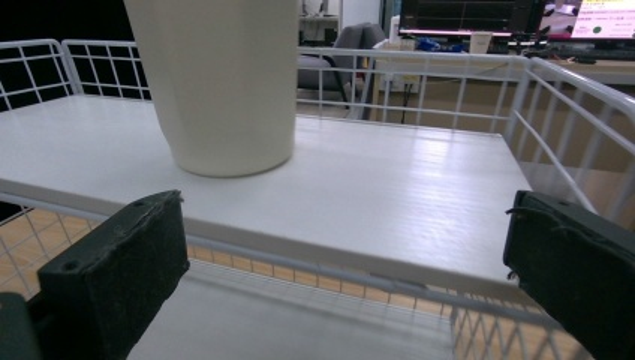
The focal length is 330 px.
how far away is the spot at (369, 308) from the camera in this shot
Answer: Roughly 12.6 inches.
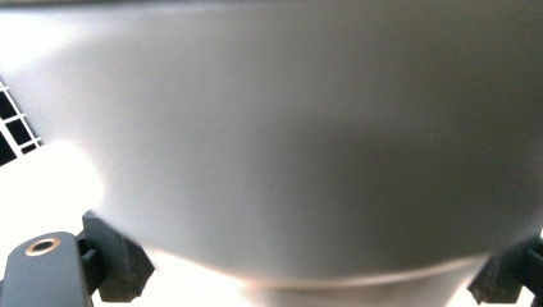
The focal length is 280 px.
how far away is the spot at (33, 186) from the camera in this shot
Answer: Roughly 15.4 inches.
